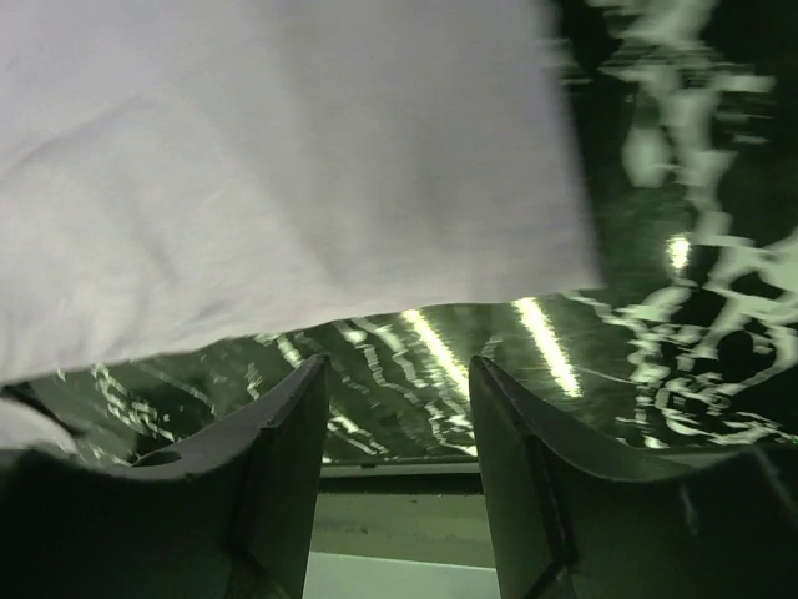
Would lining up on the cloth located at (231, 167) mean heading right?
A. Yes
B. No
B.
